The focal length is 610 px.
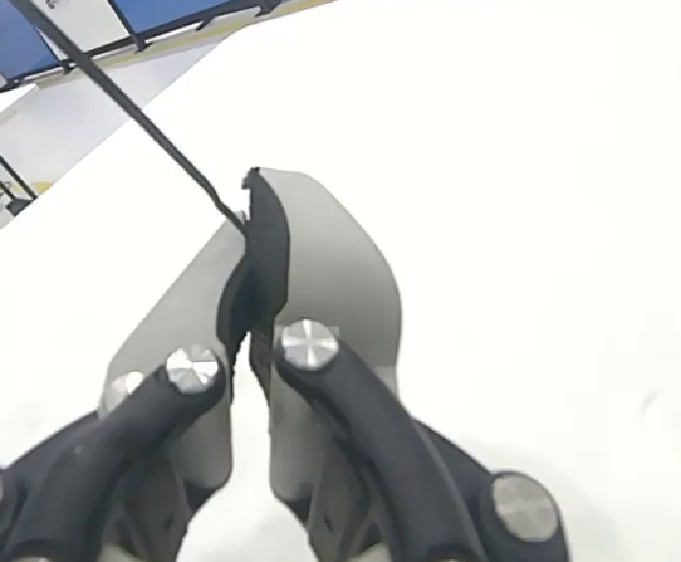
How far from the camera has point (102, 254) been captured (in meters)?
0.416

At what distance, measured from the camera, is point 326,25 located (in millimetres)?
558

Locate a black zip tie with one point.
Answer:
(42, 25)

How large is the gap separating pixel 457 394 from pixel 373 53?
332 mm

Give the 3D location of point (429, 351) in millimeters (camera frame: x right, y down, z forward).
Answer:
(34, 24, 232)

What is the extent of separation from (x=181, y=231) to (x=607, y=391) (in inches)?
11.02

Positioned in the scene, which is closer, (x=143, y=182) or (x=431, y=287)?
(x=431, y=287)

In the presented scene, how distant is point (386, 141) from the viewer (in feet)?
1.159

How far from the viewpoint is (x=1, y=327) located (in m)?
0.404

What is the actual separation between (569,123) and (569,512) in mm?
191

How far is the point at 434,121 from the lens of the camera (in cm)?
34.4

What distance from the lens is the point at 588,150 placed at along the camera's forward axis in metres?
0.274

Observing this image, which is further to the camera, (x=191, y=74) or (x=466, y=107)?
(x=191, y=74)

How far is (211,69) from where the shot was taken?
626 millimetres

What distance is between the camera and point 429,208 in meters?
0.292

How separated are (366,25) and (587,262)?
36.3 centimetres

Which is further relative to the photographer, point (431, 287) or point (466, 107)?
point (466, 107)

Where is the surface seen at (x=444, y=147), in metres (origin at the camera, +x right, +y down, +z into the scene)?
(0.058, -0.078, 0.322)
